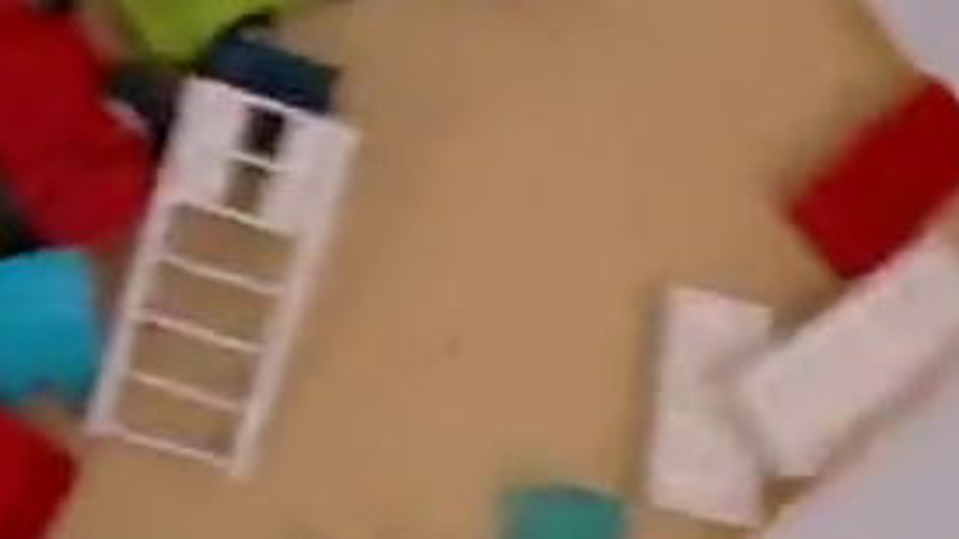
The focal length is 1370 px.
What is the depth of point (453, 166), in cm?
41.5
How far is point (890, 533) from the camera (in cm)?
40.6
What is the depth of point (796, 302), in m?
0.42
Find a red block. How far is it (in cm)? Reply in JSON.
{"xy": [925, 148], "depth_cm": 42.2}
